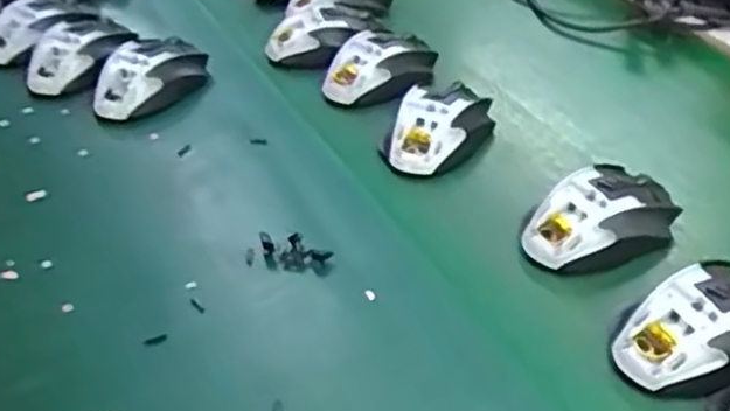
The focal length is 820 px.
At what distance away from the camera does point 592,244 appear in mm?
551

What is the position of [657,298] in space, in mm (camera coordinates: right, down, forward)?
(175, 56, 492)

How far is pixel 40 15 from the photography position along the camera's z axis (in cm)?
80.7

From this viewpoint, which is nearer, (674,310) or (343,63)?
(674,310)

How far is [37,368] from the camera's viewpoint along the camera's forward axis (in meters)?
0.498

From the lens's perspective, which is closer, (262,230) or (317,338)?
(317,338)

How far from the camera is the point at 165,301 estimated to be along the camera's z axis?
1.761ft

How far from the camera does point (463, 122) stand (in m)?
0.648

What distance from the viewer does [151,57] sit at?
0.734 metres

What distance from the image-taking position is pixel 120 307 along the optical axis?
534 millimetres

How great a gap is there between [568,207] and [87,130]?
41.2 cm

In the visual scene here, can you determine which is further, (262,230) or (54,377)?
(262,230)

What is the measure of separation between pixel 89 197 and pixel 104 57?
182 mm

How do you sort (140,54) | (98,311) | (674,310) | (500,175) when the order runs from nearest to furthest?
(674,310) → (98,311) → (500,175) → (140,54)

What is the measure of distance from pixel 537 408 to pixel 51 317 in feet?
1.016

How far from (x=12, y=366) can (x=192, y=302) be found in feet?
0.370

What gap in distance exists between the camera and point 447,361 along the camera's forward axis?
496 millimetres

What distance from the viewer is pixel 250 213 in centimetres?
60.5

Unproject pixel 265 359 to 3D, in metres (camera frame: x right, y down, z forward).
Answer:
(-0.061, 0.094, 0.504)

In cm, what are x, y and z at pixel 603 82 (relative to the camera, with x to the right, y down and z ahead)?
(23.7, -12.3, 81.5)

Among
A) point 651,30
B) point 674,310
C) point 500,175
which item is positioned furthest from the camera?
point 651,30

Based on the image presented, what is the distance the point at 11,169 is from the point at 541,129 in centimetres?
43.6

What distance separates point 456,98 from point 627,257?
19.9 centimetres
